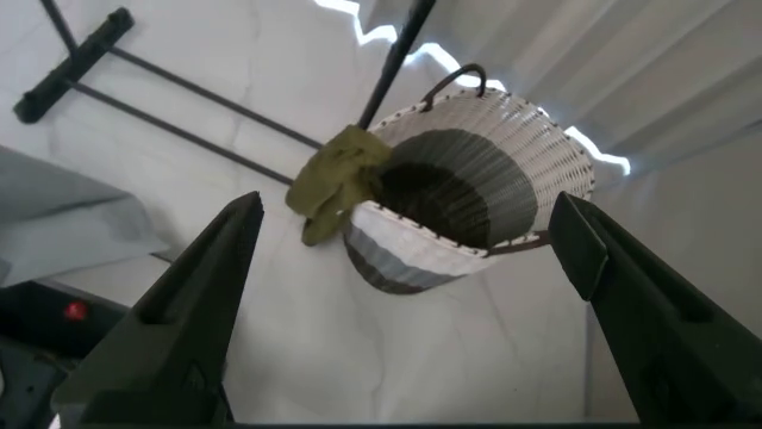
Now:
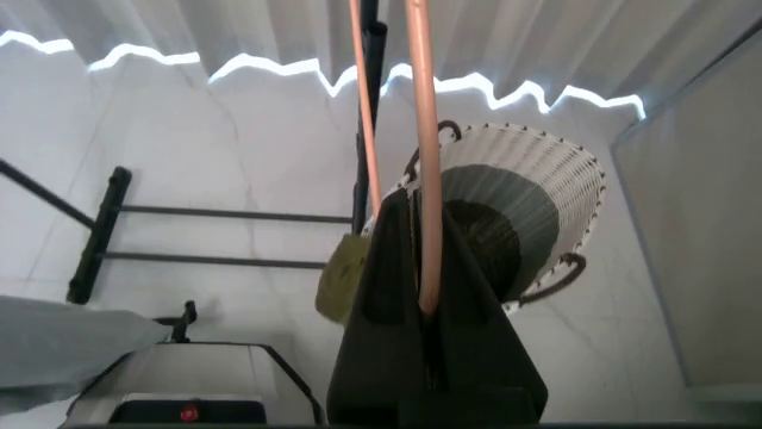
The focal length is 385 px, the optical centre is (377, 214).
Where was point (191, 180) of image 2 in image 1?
[194, 55]
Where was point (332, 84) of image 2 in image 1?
[364, 32]
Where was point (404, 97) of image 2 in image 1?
[428, 73]
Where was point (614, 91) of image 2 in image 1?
[610, 147]
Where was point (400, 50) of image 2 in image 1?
[439, 29]
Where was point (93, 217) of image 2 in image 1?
[77, 43]
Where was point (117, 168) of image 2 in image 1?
[121, 8]
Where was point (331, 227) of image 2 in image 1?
hidden
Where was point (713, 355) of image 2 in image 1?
[616, 397]
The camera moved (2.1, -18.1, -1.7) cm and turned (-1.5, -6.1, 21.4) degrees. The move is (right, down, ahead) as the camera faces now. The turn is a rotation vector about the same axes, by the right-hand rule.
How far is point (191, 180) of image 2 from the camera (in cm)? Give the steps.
Match in image 1: (194, 55)
Lens distortion: small
Without the rotation = (194, 55) rotated by (1.5, 6.1, -21.4) degrees = (195, 119)
Disparity in y = 119 - 180 = -61 px
Pixels from centre = 119 - 214 = -95 px
Depth = (focal length · move down - pixels from centre · move ahead) / disparity = (385 · (-18.1) - (-95) · (-1.7)) / (-61) = (-6968.5 - 161.5) / (-61) = -7130 / (-61) = 116.9 cm
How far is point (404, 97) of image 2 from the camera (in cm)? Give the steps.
Match in image 1: (428, 73)
Lens distortion: small
Without the rotation = (428, 73) rotated by (1.5, 6.1, -21.4) degrees = (412, 43)
Disparity in y = 43 - 97 = -54 px
Pixels from centre = 43 - 214 = -171 px
Depth = (focal length · move down - pixels from centre · move ahead) / disparity = (385 · (-18.1) - (-171) · (-1.7)) / (-54) = (-6968.5 - 290.7) / (-54) = -7259.2 / (-54) = 134.4 cm
